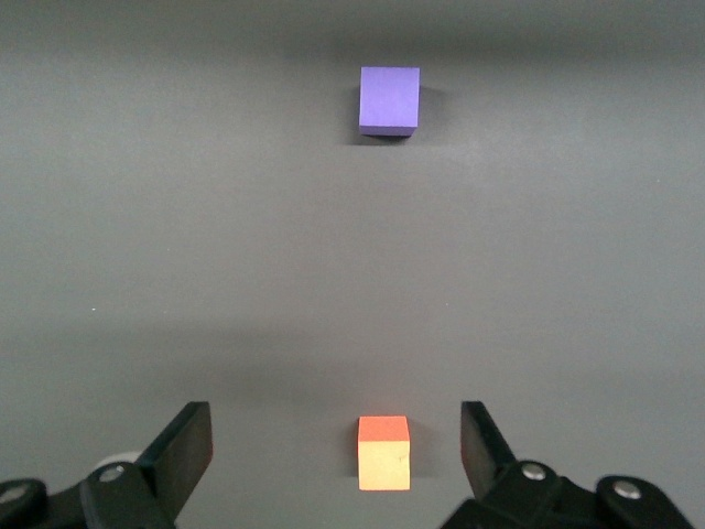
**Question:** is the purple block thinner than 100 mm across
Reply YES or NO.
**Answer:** YES.

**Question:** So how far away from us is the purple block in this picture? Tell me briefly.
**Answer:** About 443 mm from the camera.

